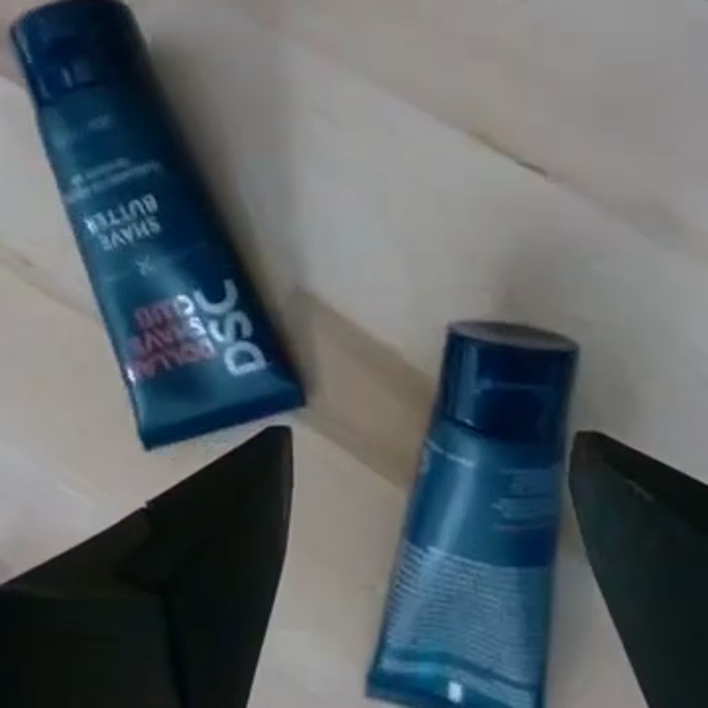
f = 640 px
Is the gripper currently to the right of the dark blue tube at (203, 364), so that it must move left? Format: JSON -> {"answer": true}
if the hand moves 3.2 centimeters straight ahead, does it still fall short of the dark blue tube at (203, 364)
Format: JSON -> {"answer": true}
